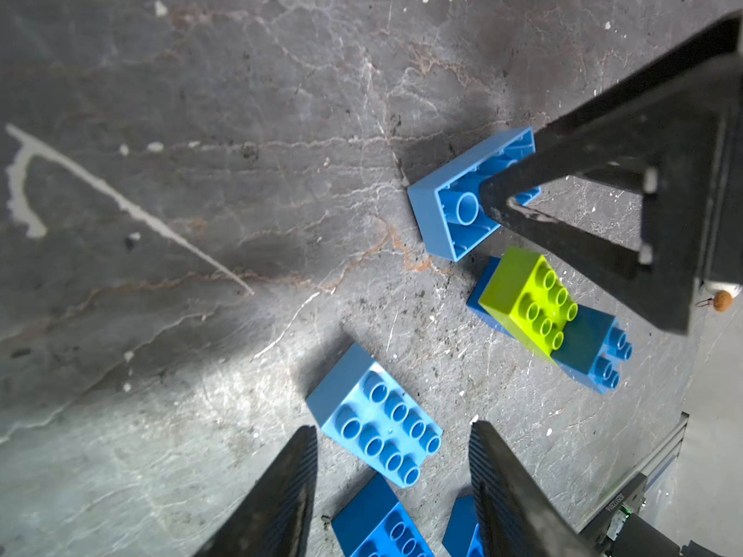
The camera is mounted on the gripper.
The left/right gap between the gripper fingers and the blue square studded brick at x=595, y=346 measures 10 cm to the right.
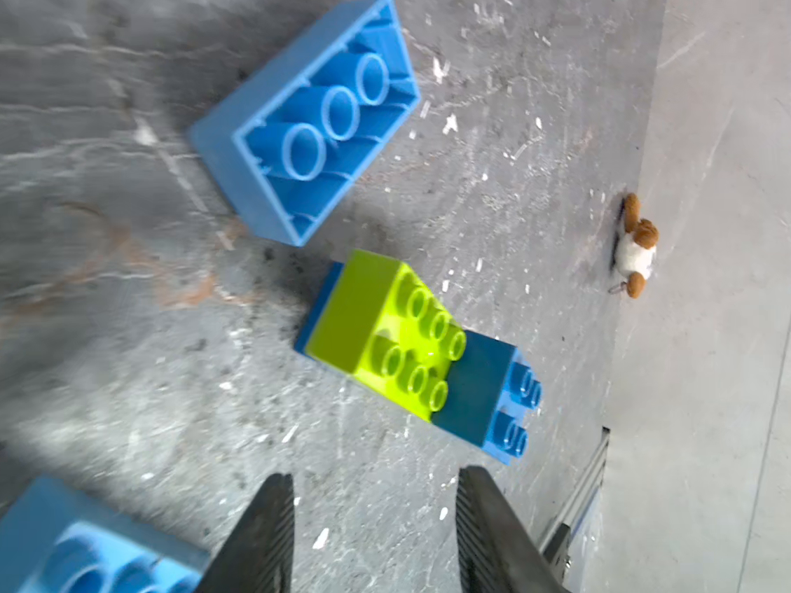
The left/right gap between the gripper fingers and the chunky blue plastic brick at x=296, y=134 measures 2 cm to the left.
